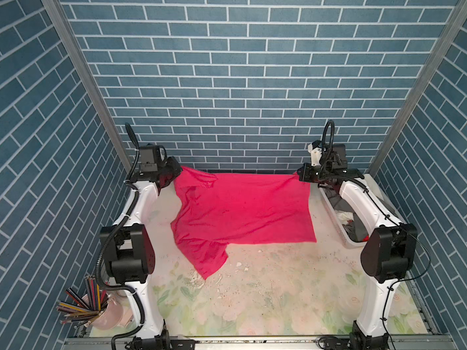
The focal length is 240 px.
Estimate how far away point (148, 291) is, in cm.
60.5
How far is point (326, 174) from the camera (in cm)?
73.4
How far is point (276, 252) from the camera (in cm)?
97.9
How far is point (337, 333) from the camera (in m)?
0.799
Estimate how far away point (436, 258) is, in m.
0.834
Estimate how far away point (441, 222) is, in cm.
81.6
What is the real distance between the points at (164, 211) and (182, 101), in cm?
47.4
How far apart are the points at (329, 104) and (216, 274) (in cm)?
79.4
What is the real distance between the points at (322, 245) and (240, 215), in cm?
37.8
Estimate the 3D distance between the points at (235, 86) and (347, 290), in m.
0.858
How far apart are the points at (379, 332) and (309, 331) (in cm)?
23.1
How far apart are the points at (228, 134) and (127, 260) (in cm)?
69.8
